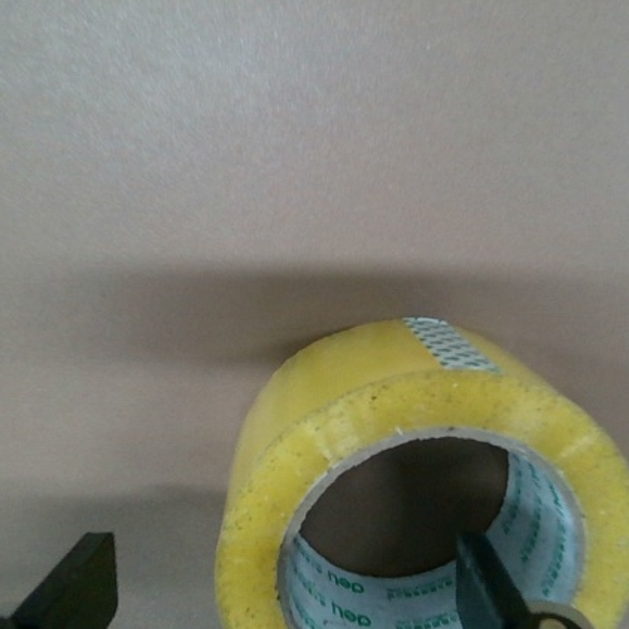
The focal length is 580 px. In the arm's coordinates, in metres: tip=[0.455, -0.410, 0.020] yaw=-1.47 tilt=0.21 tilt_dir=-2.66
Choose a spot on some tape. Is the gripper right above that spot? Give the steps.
Tape: pixel (413, 406)
Going straight down, the gripper lands at: (287, 545)
Error right in the picture: about 0.029 m
Error up in the picture: about 0.052 m
Picture right, in the arm's axes = (cos(yaw), sin(yaw)) = (cos(-1.47), sin(-1.47)) = (0.101, -0.995)
Picture up, in the arm's axes = (-sin(yaw), cos(yaw)) = (0.995, 0.101)
Move = error right * picture right + error up * picture up = 0.029 * (0.101, -0.995) + 0.052 * (0.995, 0.101) = (0.055, -0.024) m
Goal = tip + move = (0.455, -0.410) + (0.055, -0.024) = (0.510, -0.434) m
Distance to move = sqrt(0.055^2 + (-0.024)^2) = 0.060 m
Lined up (within 0.02 m)? 0.060 >= 0.02, so no
